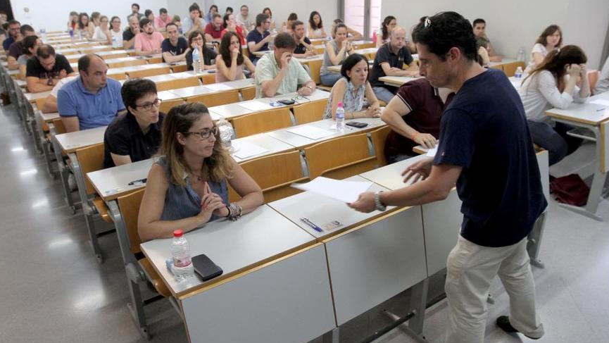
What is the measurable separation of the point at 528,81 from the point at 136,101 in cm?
311

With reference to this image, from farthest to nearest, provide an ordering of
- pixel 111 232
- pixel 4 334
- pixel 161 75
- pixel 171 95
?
1. pixel 161 75
2. pixel 171 95
3. pixel 111 232
4. pixel 4 334

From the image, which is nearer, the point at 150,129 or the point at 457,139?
the point at 457,139

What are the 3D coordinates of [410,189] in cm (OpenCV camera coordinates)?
(38, 7, 155)

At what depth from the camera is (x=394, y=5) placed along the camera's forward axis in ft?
26.5

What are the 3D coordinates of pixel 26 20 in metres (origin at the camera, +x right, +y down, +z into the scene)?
(-9.02, -4.89, 13.89)

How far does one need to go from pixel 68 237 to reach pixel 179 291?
235 cm

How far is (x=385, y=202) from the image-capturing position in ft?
5.34

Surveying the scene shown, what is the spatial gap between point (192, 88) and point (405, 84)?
2.60 m

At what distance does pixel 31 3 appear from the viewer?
13.8 meters

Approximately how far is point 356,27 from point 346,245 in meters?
9.01

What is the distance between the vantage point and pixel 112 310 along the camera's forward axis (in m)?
2.48

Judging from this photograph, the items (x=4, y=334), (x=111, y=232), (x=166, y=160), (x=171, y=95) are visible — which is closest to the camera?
(x=166, y=160)

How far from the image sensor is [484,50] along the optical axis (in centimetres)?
560

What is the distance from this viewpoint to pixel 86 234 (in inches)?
131

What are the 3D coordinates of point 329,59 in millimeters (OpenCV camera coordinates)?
(358, -1628, 6231)

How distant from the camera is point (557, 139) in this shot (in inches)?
140

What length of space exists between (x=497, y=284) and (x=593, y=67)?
495 centimetres

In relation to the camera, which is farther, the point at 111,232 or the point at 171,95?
the point at 171,95

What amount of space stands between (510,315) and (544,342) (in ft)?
0.93

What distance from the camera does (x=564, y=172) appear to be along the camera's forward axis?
4.23 metres

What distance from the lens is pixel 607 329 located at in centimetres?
226
